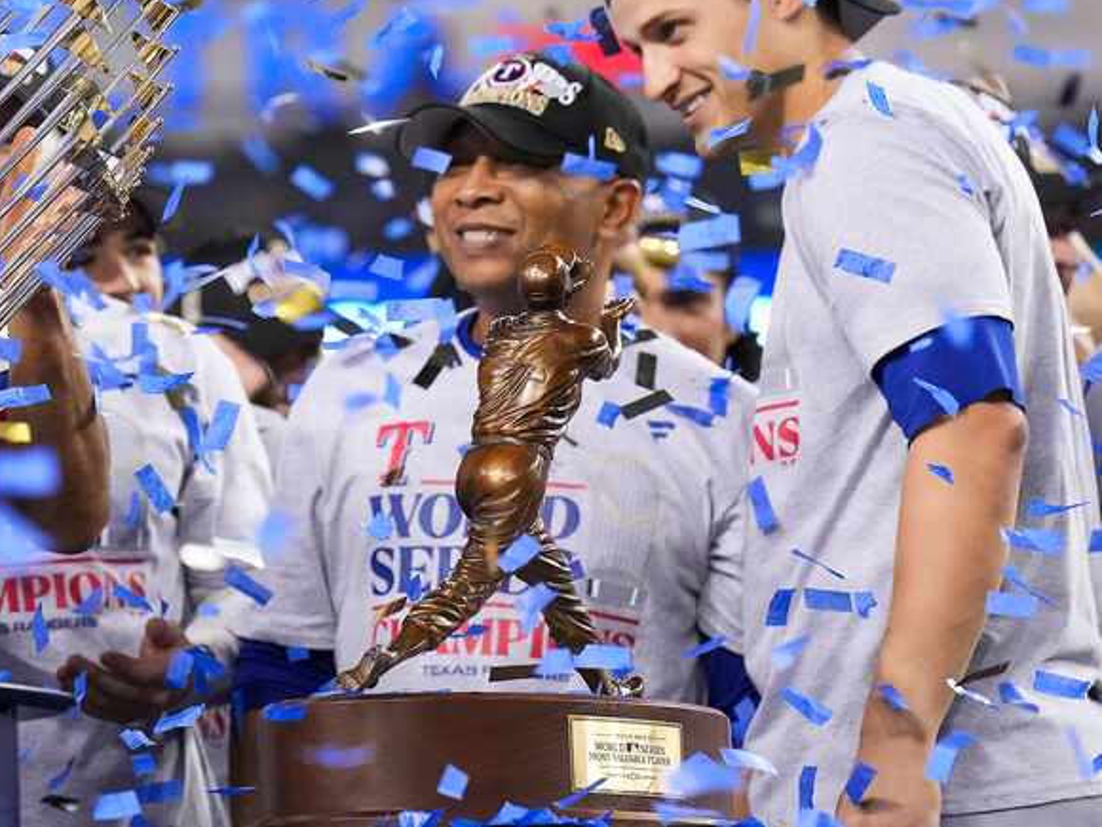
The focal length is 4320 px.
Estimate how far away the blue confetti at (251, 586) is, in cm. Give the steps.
Opposite edges: (228, 568), (271, 599)
Real span: about 6.3 cm
Apparent span = sqrt((271 - 228)^2 + (599 - 568)^2) = 53 px
Depth = focal length * real span / apparent span = 4320 * 6.3 / 53 = 513.5 cm
